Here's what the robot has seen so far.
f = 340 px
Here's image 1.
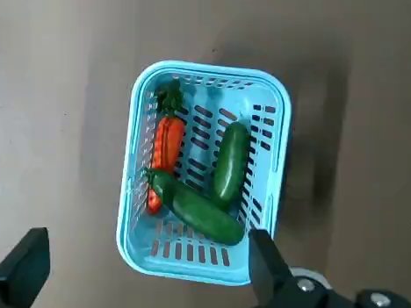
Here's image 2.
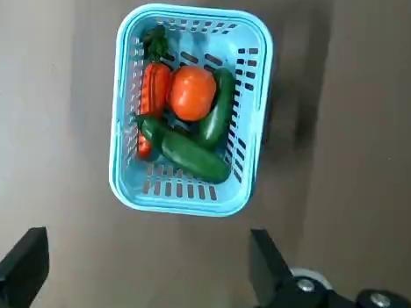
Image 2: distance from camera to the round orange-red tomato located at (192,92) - 0.520m
